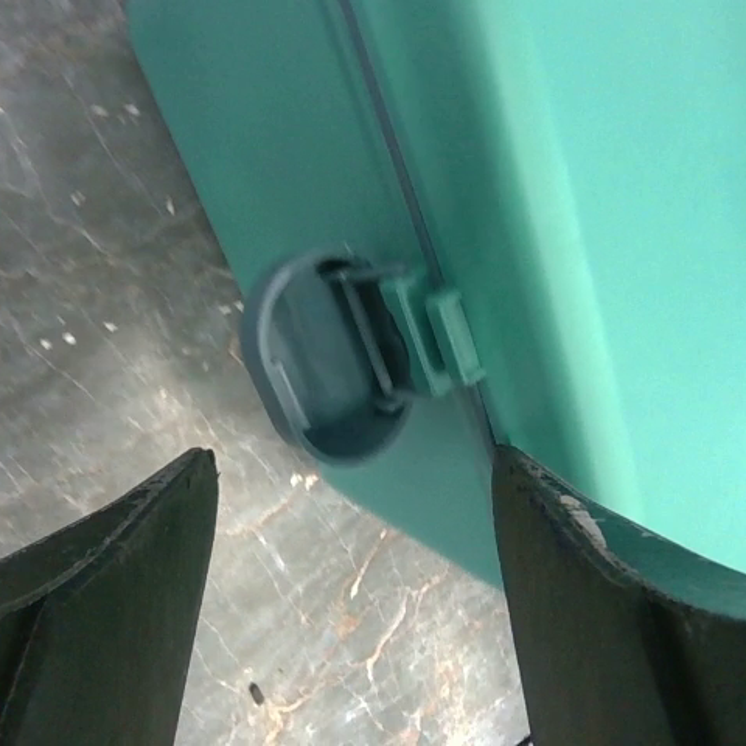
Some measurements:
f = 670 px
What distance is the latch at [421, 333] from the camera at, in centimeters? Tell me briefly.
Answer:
From the lens, the latch at [421, 333] is about 13.5 cm away.
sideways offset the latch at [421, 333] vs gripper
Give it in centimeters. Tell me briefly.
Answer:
Relative to the jaws, the side-to-side position of the latch at [421, 333] is 1.4 cm right.
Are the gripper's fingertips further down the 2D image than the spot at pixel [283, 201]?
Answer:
Yes.
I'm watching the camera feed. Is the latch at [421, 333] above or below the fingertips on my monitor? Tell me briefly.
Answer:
The latch at [421, 333] appears above the fingertips in the shot.
